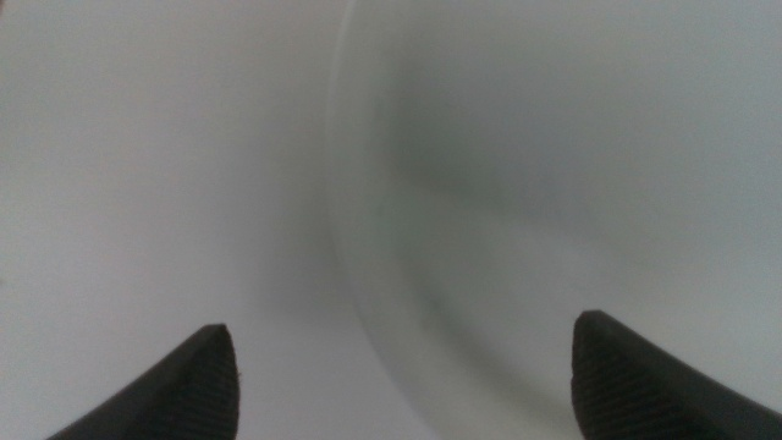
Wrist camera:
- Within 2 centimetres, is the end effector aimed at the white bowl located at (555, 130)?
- No.
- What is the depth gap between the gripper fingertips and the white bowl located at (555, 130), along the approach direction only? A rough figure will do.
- 5 centimetres.
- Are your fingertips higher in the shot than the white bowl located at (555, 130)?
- No.
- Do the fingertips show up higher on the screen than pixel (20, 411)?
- Yes.
